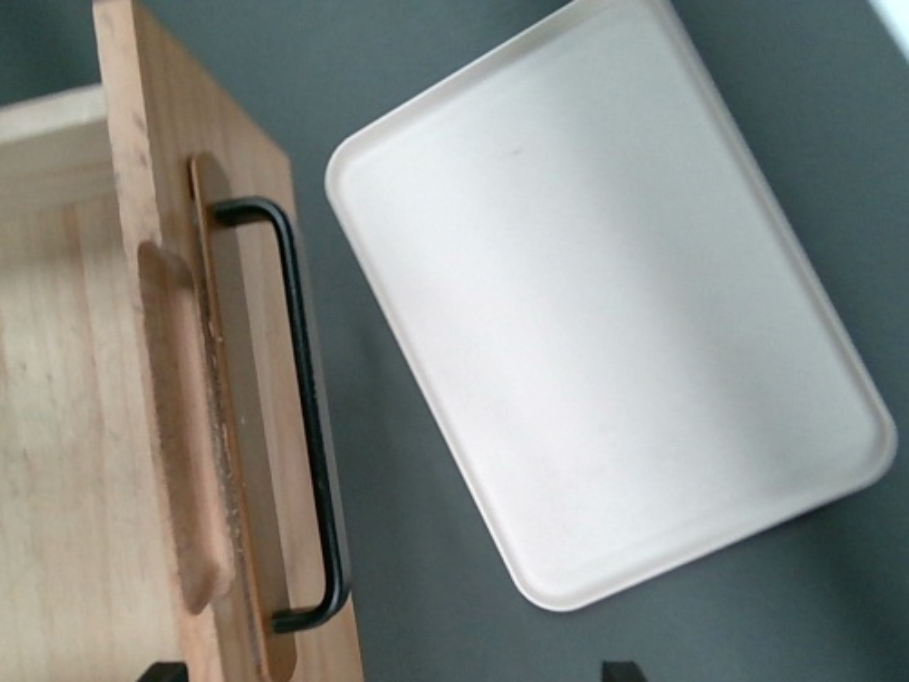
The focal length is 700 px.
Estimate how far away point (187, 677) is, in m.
0.141
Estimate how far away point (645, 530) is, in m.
0.482
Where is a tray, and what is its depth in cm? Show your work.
Pixel: (605, 308)
Endpoints: (482, 58), (726, 545)
Apparent size = √((726 - 482)² + (545 - 58)²) = 545 px
Real size ≈ 38.6 cm
Depth = focal length × real size / apparent size = 700 × 38.6 / 545 = 49.6 cm
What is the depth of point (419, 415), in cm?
51.5
